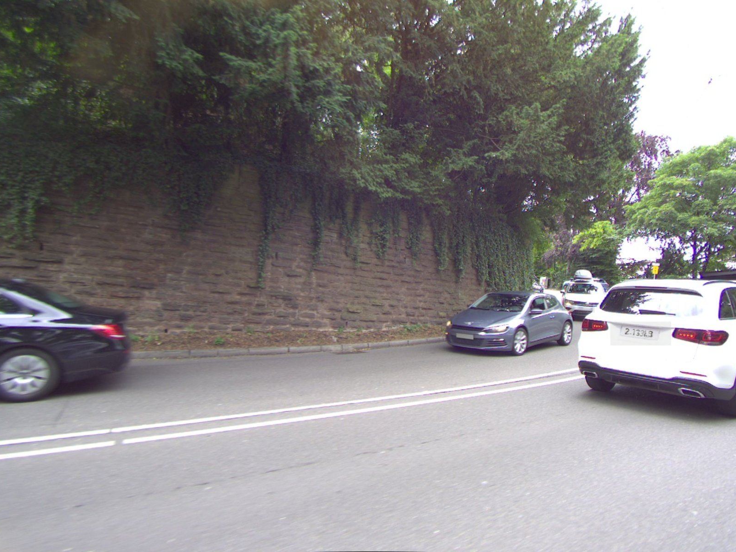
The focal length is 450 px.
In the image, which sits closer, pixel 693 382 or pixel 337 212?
pixel 693 382

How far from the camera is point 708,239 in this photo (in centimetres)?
3616

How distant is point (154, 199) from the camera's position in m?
9.40

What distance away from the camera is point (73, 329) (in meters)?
5.59

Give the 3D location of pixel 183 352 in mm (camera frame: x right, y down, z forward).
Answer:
(-3568, 1413, 8773)

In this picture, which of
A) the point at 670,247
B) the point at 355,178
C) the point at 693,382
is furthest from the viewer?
the point at 670,247

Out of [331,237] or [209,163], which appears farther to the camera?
[331,237]

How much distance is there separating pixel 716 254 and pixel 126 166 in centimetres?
4981

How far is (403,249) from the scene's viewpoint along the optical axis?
1281cm

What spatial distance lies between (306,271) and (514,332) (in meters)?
5.01

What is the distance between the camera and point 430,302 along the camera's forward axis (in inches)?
532

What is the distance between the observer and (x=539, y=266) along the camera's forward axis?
5410 centimetres

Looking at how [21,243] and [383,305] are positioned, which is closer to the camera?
[21,243]

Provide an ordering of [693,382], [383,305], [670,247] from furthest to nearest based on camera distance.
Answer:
[670,247] → [383,305] → [693,382]

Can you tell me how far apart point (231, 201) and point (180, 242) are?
1375 millimetres

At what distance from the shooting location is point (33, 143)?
8.46 m

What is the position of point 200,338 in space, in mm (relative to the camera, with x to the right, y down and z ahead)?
(-3417, 1221, 9279)

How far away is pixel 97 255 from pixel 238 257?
270 centimetres

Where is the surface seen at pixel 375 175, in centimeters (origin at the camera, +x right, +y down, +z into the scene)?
(19, -238, 1115)

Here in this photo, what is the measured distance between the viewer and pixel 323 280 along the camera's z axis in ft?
36.6

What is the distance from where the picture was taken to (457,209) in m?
14.5

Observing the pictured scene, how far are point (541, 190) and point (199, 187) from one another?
13.2 m

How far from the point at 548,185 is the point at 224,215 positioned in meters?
10.1
